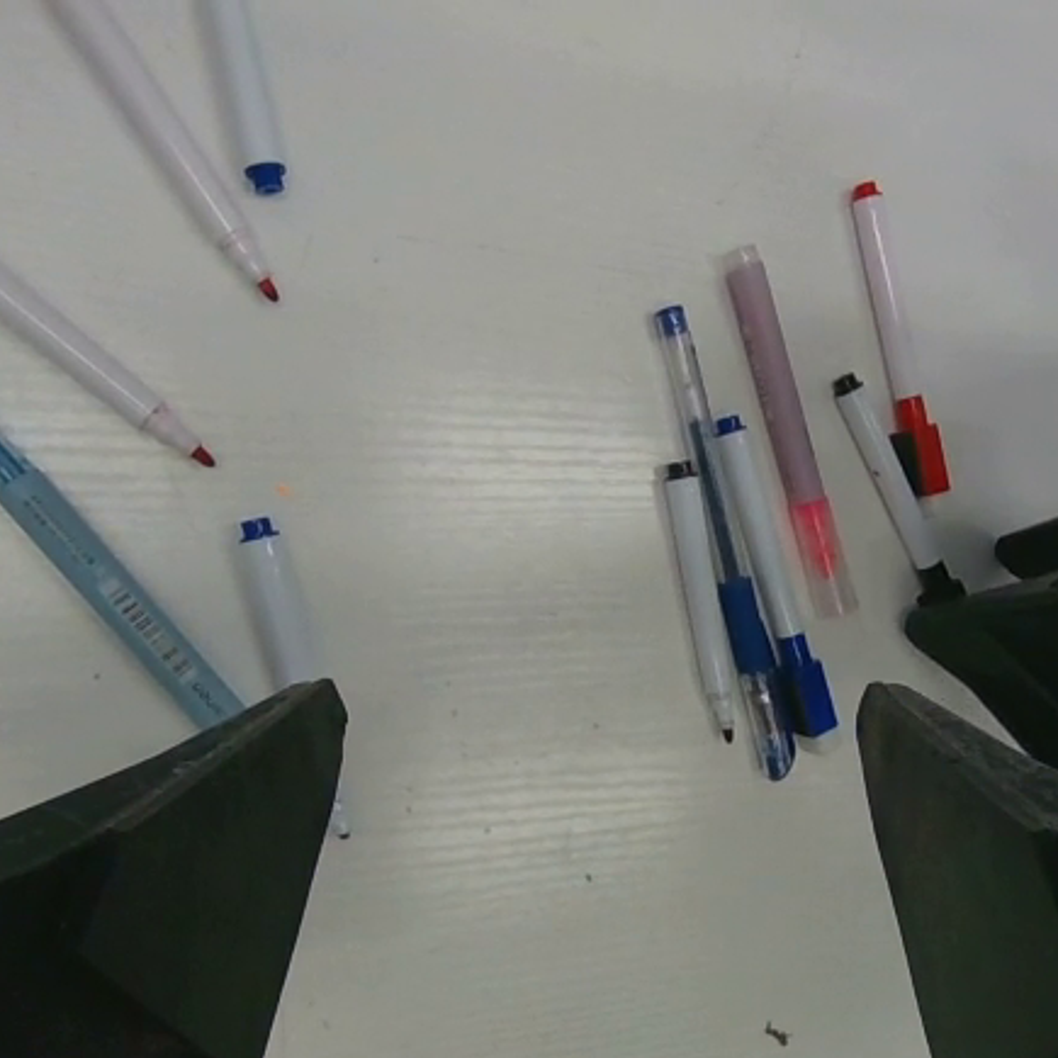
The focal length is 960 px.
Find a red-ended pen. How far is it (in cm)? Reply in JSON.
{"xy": [869, 217], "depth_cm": 30.9}
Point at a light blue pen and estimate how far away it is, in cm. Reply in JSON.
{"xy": [23, 487], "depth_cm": 20.8}
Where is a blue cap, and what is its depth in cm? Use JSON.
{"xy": [266, 176], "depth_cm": 22.9}
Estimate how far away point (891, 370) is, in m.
0.319
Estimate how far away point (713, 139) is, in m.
0.288
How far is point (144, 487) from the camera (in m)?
0.225
